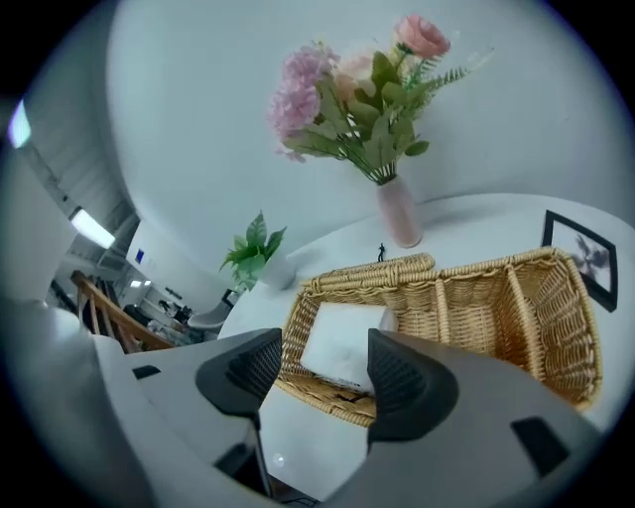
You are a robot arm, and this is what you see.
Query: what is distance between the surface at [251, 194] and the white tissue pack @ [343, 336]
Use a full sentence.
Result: As the crow flies, the surface at [251, 194] to the white tissue pack @ [343, 336] is 488 millimetres.
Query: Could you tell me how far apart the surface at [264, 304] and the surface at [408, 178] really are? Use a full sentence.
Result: The Euclidean distance from the surface at [264, 304] to the surface at [408, 178] measures 509 millimetres.
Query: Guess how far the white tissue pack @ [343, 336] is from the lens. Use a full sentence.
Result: The camera is separated from the white tissue pack @ [343, 336] by 159 millimetres.
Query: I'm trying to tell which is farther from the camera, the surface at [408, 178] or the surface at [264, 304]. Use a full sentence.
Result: Of the surface at [408, 178] and the surface at [264, 304], the more distant from the viewpoint is the surface at [264, 304].
